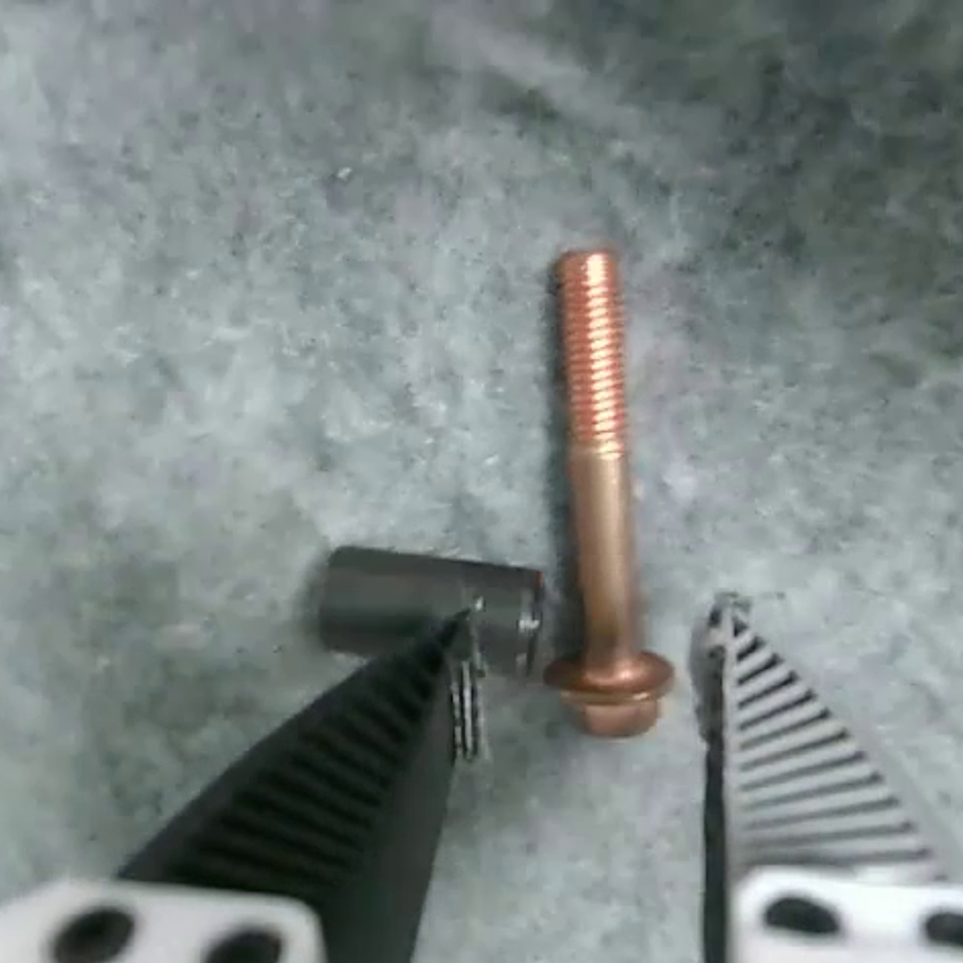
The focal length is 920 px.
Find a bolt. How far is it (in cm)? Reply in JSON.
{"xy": [602, 490], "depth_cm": 14.0}
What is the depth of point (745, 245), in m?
0.134
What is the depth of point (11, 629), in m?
0.179
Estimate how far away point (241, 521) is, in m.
0.163
